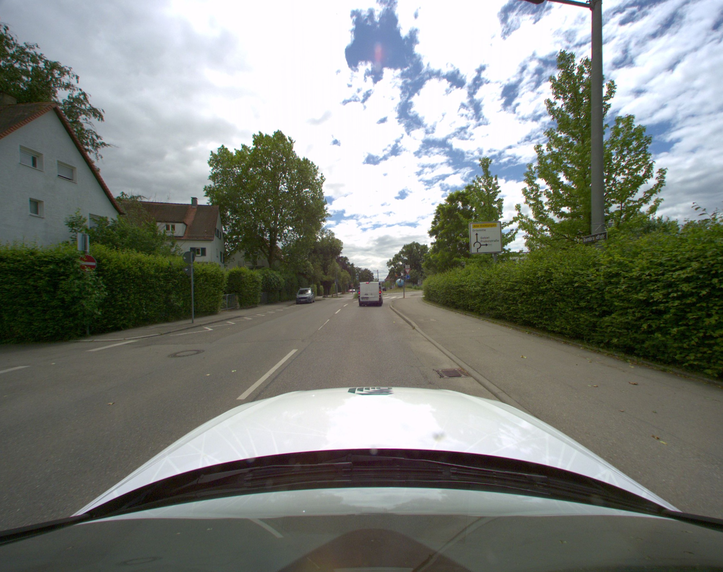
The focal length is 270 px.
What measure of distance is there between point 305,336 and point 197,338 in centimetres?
376

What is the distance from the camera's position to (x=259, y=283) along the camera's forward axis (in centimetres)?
2402

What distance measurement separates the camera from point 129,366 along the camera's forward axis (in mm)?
5910

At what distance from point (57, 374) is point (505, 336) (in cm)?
1025

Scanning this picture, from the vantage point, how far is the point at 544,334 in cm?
719

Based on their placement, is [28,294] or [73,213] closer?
[28,294]

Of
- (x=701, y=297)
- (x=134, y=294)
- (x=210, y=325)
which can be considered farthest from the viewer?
(x=210, y=325)

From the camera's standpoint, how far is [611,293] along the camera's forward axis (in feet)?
17.3

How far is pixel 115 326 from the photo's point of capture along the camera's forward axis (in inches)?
405

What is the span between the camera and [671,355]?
166 inches

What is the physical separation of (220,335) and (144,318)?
16.4 feet

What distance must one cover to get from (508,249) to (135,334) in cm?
1830

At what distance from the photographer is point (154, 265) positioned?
12.5 meters

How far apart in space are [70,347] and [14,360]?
4.38ft

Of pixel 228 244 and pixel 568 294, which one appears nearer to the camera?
pixel 568 294

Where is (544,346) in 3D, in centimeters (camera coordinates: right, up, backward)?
(401, -138, -609)

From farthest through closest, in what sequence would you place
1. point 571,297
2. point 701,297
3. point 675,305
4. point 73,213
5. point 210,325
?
1. point 73,213
2. point 210,325
3. point 571,297
4. point 675,305
5. point 701,297

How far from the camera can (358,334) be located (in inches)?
345

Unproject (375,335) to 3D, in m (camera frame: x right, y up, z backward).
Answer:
(0.29, -1.59, -8.53)

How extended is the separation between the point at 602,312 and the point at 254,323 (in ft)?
41.7

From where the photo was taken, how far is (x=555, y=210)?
351 inches

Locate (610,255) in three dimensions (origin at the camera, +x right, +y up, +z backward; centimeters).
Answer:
(518, 60, -575)

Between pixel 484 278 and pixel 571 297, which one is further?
pixel 484 278
